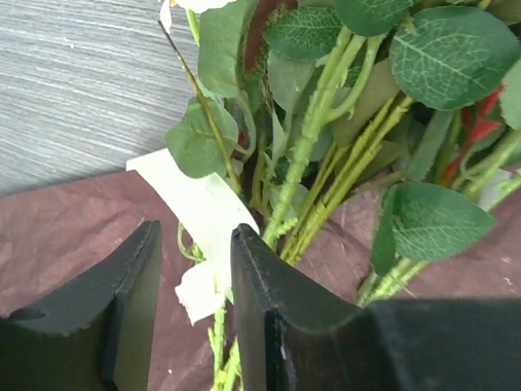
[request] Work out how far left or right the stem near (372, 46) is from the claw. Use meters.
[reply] right 0.059
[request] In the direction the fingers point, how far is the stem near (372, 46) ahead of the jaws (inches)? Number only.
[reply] 1.7
